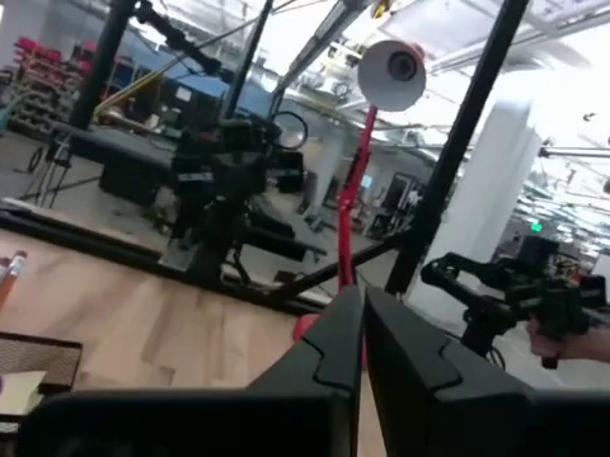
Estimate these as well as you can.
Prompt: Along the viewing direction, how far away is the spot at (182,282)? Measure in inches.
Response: approx. 23 inches

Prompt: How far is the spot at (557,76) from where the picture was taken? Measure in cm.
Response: approx. 341 centimetres

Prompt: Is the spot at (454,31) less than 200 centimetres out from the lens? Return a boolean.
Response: false

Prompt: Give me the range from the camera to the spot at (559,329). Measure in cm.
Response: approx. 52 centimetres

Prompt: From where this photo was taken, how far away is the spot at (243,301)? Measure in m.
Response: approx. 0.61 metres

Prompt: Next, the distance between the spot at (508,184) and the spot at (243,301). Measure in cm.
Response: approx. 342 centimetres

